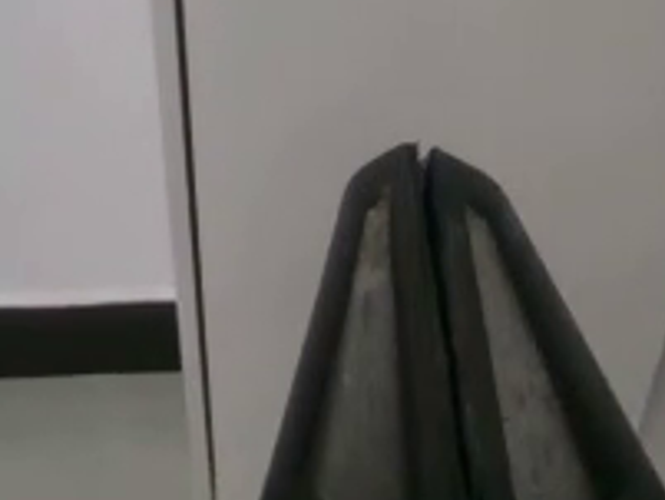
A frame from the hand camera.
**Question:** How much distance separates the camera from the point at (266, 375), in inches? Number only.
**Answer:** 22.0

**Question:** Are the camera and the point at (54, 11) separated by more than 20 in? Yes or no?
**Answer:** yes

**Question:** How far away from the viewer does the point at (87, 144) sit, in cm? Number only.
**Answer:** 80.6

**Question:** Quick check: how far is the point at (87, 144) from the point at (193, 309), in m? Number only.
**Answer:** 0.325

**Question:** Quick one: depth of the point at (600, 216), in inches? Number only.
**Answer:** 20.8

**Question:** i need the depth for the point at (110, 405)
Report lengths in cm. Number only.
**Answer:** 90.2

